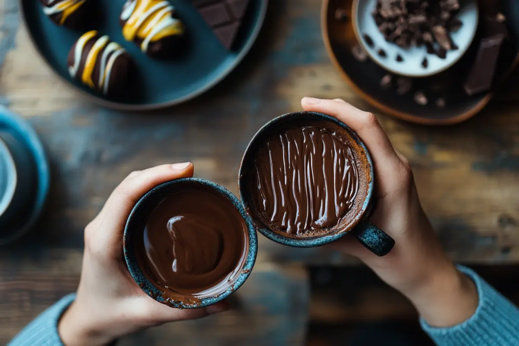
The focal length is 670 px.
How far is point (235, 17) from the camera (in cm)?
54.3
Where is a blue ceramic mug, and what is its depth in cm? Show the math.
Location: (353, 225)
Endpoints: (252, 139), (387, 251)
Size in pixels = sqrt((387 - 252)^2 + (251 - 139)^2) = 175 px
Actual size ≈ 11.3 cm
Depth = focal length * actual size / size in pixels = 670 * 11.3 / 175 = 43.3 cm
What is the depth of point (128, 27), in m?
0.541
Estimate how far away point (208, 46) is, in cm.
56.0
